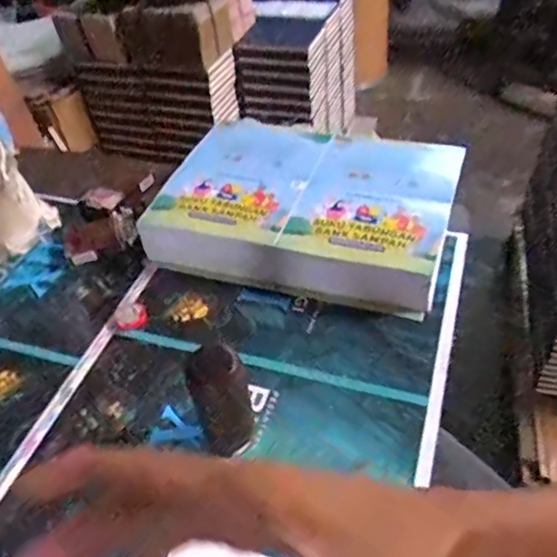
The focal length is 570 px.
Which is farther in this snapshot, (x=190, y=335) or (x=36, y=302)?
(x=36, y=302)

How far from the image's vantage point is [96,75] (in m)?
1.70

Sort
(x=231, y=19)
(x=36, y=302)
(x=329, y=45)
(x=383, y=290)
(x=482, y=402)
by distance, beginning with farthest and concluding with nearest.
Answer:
(x=329, y=45)
(x=231, y=19)
(x=482, y=402)
(x=36, y=302)
(x=383, y=290)

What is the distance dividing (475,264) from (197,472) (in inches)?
40.15

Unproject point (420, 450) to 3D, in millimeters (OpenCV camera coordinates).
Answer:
(111, 134, 446)

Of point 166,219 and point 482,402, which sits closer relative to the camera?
point 166,219

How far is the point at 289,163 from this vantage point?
660 mm

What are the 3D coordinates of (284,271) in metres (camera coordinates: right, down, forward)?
(0.006, -0.007, 0.583)

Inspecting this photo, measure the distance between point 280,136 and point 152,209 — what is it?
0.19 m

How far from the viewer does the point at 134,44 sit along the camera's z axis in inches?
63.48

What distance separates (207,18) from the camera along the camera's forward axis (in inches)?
59.52

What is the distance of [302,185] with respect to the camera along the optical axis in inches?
24.68

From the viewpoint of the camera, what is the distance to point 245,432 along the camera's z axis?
1.560ft

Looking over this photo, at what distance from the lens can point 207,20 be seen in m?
1.51

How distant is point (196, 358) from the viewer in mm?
538

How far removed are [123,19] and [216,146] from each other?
43.82 inches

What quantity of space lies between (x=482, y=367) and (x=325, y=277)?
80.8cm

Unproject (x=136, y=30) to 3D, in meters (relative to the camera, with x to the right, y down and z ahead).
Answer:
(-0.396, -0.689, 1.588)

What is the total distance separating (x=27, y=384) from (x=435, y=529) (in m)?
0.42

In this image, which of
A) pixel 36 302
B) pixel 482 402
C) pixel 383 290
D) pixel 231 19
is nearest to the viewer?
pixel 383 290

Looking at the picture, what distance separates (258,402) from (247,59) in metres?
1.65

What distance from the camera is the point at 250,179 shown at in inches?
25.85

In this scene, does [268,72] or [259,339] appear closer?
[259,339]
